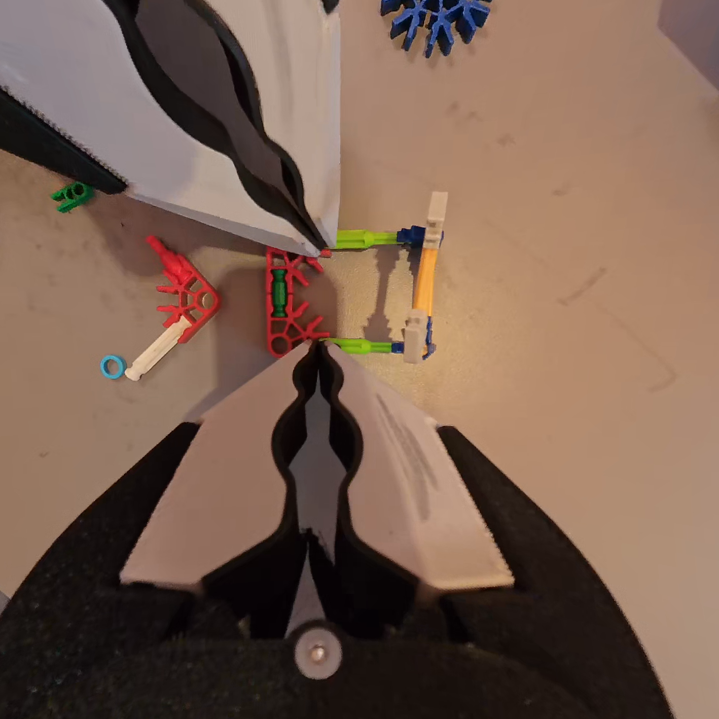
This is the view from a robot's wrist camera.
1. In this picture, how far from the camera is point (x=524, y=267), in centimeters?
approximately 16.1 cm
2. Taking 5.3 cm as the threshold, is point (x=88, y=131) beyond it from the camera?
yes
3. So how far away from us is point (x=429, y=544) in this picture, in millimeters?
approximately 68 mm
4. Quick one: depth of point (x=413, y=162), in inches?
approximately 6.2 in
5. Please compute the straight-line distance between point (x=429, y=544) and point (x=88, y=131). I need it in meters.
approximately 0.104 m
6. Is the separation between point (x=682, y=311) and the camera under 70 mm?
no
